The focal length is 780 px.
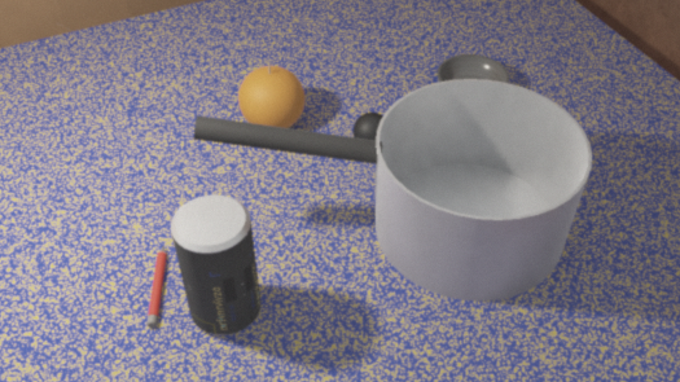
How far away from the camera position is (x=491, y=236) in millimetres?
676

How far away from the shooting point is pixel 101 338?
71.4cm

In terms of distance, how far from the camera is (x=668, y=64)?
1.085 metres

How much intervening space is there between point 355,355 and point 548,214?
0.211 m

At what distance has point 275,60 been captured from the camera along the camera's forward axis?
1.028 meters

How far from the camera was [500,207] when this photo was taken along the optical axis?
827mm

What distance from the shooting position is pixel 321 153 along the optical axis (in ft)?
2.383

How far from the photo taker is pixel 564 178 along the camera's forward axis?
791 millimetres

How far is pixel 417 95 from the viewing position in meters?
0.793

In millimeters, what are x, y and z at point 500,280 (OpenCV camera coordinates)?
(149, 83, 722)

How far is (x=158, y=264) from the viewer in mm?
765

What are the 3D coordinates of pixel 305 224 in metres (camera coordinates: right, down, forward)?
(-0.036, 0.035, 0.816)

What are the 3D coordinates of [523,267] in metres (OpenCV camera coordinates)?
(0.169, 0.070, 0.717)
